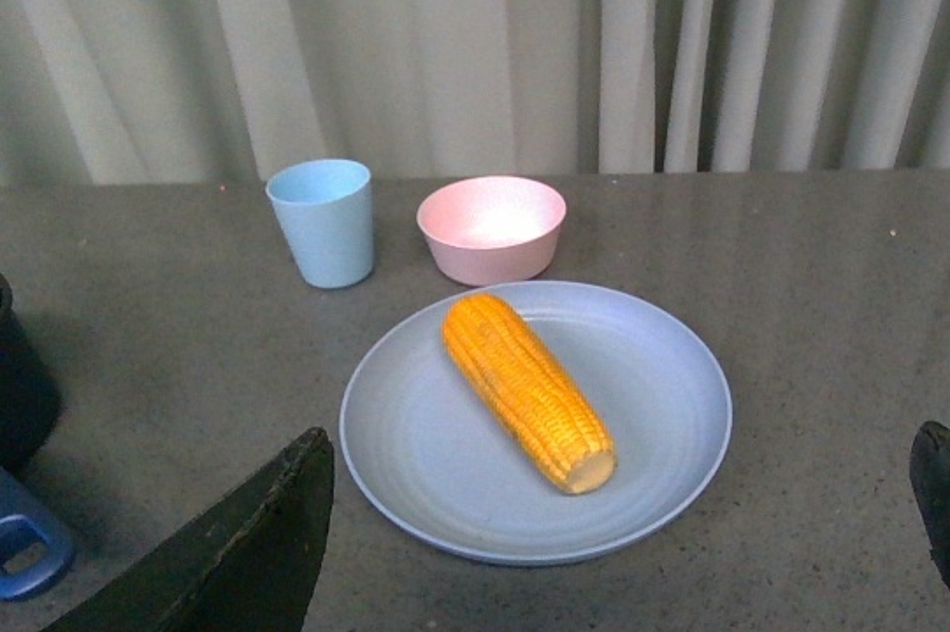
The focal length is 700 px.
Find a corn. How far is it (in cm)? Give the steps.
Pixel: (501, 357)
Edges: (497, 418), (560, 367)
Span in pixels = √((560 - 497)² + (418 - 367)²) = 81 px
Real span ≈ 4.5 cm
Depth = focal length · real span / span in pixels = 700 · 4.5 / 81 = 38.9 cm
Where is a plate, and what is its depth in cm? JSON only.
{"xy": [431, 459], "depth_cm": 39.5}
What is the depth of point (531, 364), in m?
0.40
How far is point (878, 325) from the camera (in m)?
0.51
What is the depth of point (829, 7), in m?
0.64
